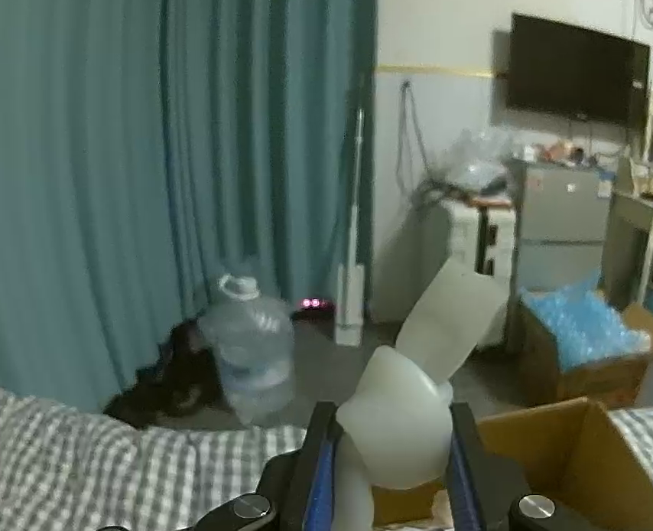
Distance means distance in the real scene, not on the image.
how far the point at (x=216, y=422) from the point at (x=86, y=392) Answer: 0.5m.
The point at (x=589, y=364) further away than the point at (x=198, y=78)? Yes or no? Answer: No.
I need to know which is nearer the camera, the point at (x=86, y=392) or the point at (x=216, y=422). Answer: The point at (x=86, y=392).
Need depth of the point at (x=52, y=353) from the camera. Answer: 1.1m.
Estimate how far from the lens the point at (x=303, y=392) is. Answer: 1.7m.
